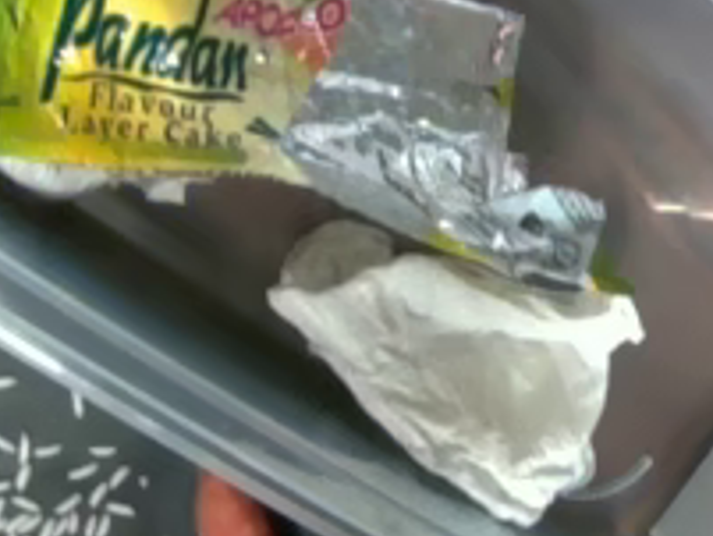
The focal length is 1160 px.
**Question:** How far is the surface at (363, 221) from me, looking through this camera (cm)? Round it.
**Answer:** Approximately 28 centimeters.

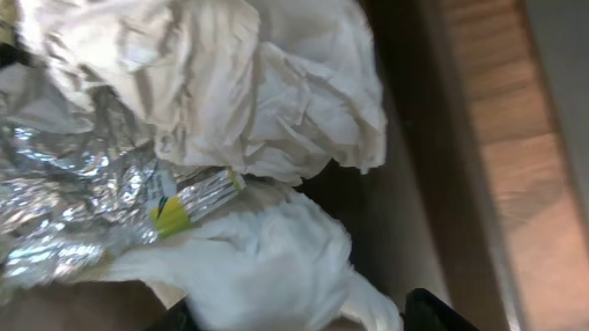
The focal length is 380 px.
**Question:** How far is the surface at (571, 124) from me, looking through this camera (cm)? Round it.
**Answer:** Approximately 11 centimeters.

